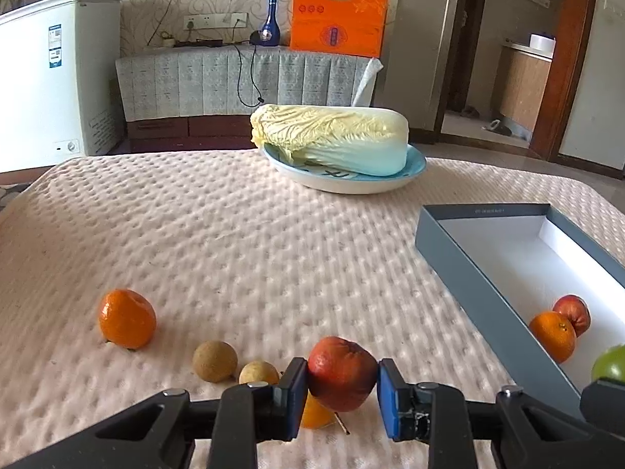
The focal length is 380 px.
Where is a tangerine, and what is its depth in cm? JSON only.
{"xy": [127, 319], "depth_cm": 20.8}
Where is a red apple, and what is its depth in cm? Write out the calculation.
Position in the image: (343, 373)
Opposite edges: (310, 353), (369, 395)
Span in pixels = √((369 - 310)² + (395 - 353)²) = 72 px
Physical span ≈ 2.8 cm
Depth = focal length × physical span / span in pixels = 380 × 2.8 / 72 = 14.8 cm
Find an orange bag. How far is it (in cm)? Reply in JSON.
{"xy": [339, 15], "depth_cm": 136.2}
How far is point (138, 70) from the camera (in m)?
1.369
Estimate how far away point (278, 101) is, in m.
1.585
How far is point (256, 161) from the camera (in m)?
0.473
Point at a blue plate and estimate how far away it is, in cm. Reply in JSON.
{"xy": [411, 176], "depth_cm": 42.5}
